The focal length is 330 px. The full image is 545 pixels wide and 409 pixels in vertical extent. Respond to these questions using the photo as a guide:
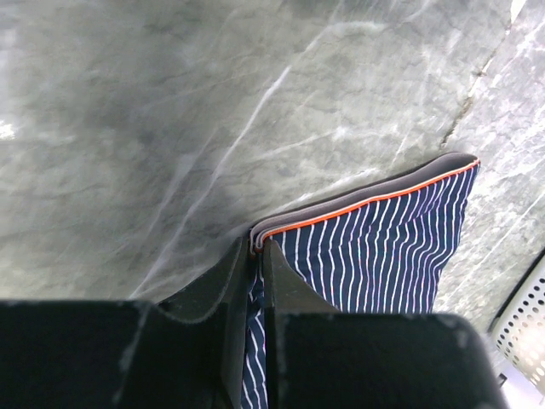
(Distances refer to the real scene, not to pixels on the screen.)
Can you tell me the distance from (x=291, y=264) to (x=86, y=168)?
10.5 cm

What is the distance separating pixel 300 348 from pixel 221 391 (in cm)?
4.5

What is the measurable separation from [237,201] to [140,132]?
49mm

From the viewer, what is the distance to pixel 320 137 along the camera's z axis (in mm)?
149

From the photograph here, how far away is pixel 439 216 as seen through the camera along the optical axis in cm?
22.4

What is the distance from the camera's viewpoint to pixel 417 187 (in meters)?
0.196

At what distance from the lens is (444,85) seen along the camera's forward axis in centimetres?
17.4

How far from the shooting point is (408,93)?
163 mm

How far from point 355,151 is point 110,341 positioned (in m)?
0.149

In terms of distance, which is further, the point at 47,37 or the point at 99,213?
the point at 99,213

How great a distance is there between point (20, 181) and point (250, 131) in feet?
0.256

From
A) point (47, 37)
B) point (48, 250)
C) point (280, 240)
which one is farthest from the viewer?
point (280, 240)

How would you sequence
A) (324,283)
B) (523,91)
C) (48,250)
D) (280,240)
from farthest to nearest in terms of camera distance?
(523,91) → (324,283) → (280,240) → (48,250)

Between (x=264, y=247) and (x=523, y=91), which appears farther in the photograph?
(x=523, y=91)

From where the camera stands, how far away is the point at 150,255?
0.441 feet

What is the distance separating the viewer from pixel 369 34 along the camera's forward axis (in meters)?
0.136

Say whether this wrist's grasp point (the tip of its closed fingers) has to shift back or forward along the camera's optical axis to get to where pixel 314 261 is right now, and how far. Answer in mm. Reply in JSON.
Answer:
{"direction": "forward", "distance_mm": 31}

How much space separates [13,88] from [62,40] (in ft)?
0.061

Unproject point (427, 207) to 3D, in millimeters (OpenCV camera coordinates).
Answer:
(100, 1, 213)

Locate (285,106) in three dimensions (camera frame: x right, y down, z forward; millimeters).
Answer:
(6, -40, 133)

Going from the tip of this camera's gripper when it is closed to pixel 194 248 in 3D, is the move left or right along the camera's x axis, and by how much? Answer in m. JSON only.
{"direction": "left", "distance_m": 0.027}

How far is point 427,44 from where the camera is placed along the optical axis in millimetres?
155

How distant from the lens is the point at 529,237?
35.2 centimetres

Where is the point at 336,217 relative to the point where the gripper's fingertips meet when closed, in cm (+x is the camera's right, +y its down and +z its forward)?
(4.0, -1.2, 2.6)

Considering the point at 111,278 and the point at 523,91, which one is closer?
the point at 111,278

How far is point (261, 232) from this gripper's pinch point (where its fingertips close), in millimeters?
8

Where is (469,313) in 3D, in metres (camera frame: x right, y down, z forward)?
(0.223, 0.121, 0.372)
